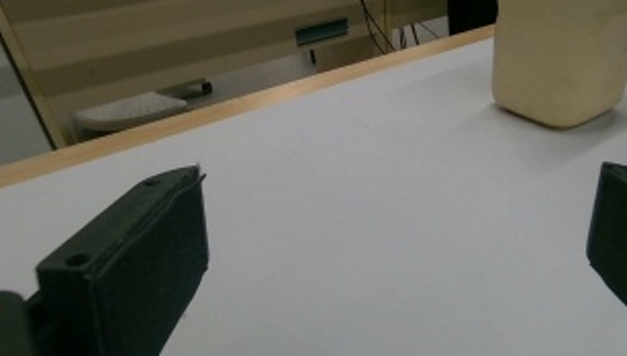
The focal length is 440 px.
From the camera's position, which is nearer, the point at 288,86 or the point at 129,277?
the point at 129,277

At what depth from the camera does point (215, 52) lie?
4.633 ft

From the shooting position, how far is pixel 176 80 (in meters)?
1.403

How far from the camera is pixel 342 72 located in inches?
20.91

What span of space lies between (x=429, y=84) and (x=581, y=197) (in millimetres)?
204

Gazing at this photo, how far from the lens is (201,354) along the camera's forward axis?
0.647 feet

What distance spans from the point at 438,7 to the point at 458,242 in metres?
1.655

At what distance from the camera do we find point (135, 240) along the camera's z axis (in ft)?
0.237

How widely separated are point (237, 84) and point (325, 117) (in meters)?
1.859

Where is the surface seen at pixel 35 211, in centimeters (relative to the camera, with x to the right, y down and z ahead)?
(-18.4, 2.2, 31.2)

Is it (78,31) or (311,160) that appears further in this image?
(78,31)

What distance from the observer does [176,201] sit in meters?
0.085

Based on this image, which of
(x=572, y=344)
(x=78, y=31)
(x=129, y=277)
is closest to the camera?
(x=129, y=277)

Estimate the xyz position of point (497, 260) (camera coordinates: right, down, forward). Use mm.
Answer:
(93, 42, 217)

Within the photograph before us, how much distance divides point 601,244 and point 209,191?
254mm

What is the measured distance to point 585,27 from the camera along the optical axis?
0.268 metres

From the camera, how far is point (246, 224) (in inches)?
10.69

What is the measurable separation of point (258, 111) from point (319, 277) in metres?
0.222

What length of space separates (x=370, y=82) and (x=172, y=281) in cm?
38.7

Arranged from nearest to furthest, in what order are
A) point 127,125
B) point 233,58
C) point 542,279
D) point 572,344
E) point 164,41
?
point 572,344 → point 542,279 → point 164,41 → point 233,58 → point 127,125

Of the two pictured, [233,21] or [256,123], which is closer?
[256,123]

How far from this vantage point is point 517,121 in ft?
1.107

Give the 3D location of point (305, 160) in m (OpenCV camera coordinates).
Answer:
(-0.005, -0.013, 0.327)
